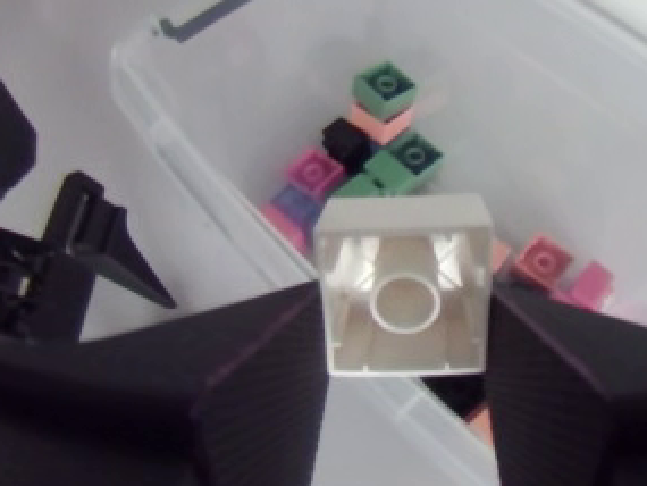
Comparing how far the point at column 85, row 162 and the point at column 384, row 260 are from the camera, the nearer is the point at column 384, row 260.
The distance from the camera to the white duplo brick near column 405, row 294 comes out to 4.2 in.
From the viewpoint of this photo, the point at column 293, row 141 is 15.7 in away.
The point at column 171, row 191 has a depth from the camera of 15.9 in.
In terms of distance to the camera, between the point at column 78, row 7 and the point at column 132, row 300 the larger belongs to the point at column 78, row 7.
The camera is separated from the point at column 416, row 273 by 4.1 in.
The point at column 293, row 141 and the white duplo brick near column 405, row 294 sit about 12.1 in from each other.
